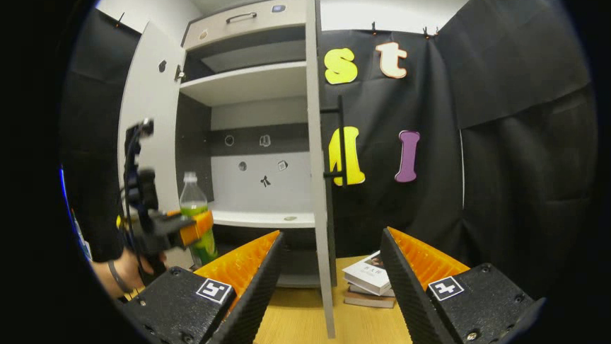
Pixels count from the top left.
<question>The spot at (x=301, y=165) vs the spot at (x=360, y=190), which is nearer the lens?</question>
<answer>spot at (x=301, y=165)</answer>
<question>The spot at (x=218, y=69) vs the spot at (x=371, y=235), which is nearer the lens?</question>
<answer>spot at (x=218, y=69)</answer>
<question>The spot at (x=286, y=35) vs the spot at (x=426, y=82), which is nearer the lens?</question>
<answer>spot at (x=286, y=35)</answer>
<question>From the camera, how far is the spot at (x=245, y=151) (centimetres)? Round it. Number only.</question>
<answer>77</answer>
<question>Judging from the image, how far is the spot at (x=360, y=190) from the spot at (x=371, y=235) (centimetres)? Round it. Number only.</question>
<answer>29</answer>
<question>For the log: distance between the spot at (x=301, y=165) and the spot at (x=218, y=69) (centimetres)? Round it. Number only.</question>
<answer>56</answer>
